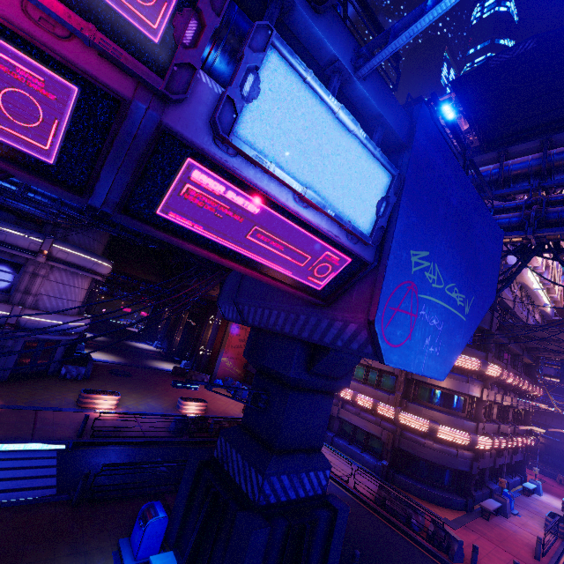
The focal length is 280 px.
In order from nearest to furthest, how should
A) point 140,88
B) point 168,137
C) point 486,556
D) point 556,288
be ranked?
1. point 140,88
2. point 168,137
3. point 486,556
4. point 556,288

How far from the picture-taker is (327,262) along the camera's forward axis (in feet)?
19.3

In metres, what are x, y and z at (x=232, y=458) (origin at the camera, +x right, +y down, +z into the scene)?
(-1.58, 5.61, 8.95)

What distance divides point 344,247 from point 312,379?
16.3ft

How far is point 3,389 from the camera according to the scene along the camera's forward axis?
54.0 ft

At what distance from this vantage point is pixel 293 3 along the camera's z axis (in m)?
4.40

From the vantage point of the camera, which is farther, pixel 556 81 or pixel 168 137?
pixel 556 81

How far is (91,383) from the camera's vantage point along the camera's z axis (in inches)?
848

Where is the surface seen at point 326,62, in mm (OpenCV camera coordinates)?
(815, -4026, 5164)

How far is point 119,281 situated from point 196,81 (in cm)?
3299

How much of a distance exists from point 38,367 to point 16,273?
6887 millimetres

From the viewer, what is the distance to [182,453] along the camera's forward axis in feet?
50.8

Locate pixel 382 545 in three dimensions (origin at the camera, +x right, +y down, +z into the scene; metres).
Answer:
(4.47, 11.66, 12.50)

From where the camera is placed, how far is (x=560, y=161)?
11.7 m

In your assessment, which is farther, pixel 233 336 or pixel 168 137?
pixel 233 336

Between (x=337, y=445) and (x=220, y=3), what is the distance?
2579 centimetres

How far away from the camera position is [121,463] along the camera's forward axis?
10477mm

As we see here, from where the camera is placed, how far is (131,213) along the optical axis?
4.14 m

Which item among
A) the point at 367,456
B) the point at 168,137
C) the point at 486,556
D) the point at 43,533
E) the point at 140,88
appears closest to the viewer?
the point at 140,88

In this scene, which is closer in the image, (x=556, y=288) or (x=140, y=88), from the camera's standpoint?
(x=140, y=88)

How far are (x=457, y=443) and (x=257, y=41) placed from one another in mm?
22573

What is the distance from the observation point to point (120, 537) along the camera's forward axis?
29.1ft

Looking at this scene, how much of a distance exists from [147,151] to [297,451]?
29.8ft
